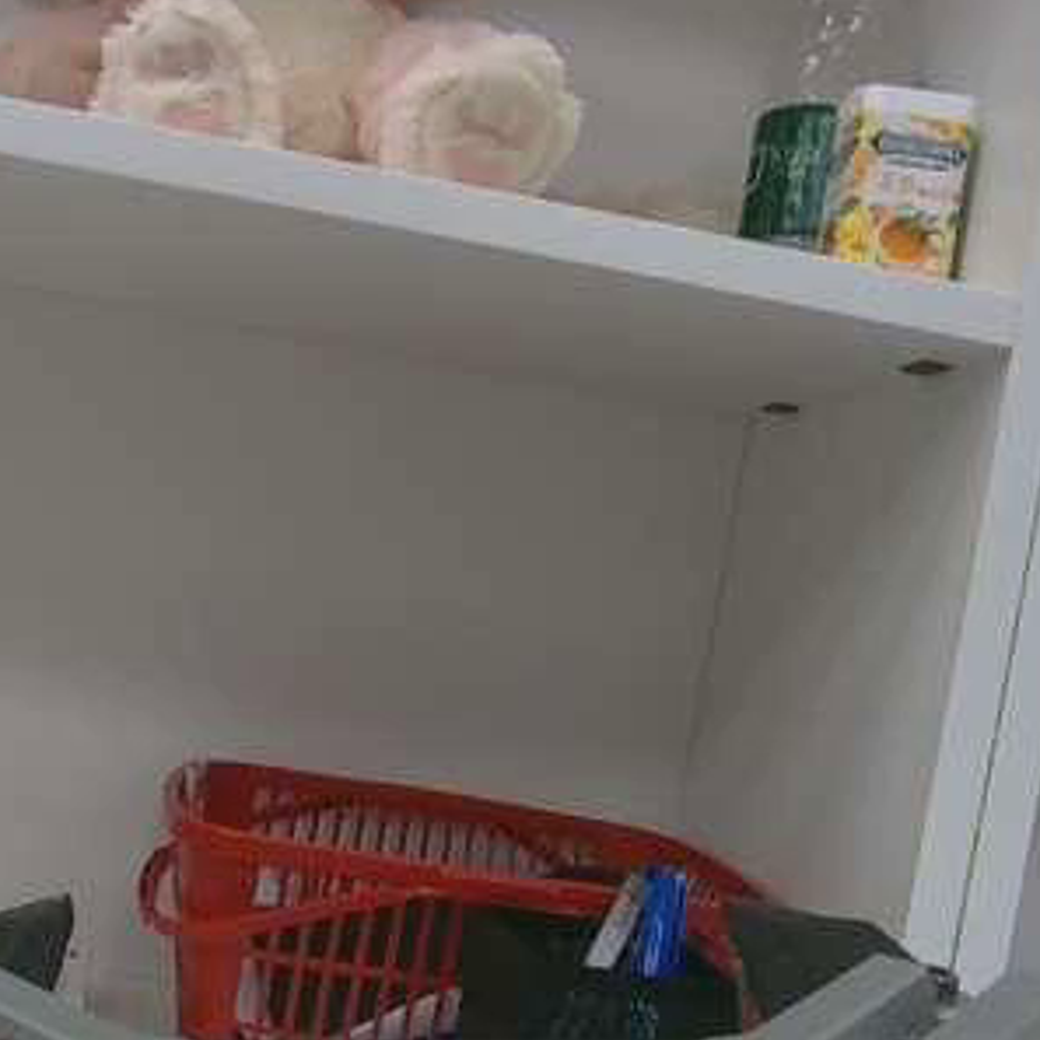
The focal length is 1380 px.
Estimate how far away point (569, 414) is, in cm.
68.3
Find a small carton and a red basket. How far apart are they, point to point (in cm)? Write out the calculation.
Small carton: at (905, 141), depth ≈ 49.6 cm
Red basket: at (306, 894), depth ≈ 50.7 cm
Gap across the image ≈ 35.1 cm
Depth gap = 50.7 − 49.6 = 1.1 cm
Distance = √(gap across the image² + depth gap²) = √(35.1² + 1.1²) = 35.1 cm
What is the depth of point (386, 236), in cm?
45.1
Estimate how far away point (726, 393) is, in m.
0.634
